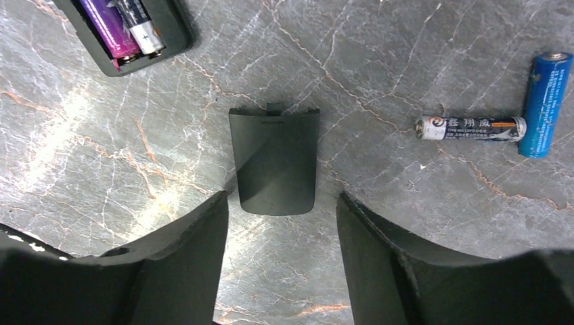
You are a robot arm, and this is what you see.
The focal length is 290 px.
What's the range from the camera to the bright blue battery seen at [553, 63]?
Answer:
10.3 cm
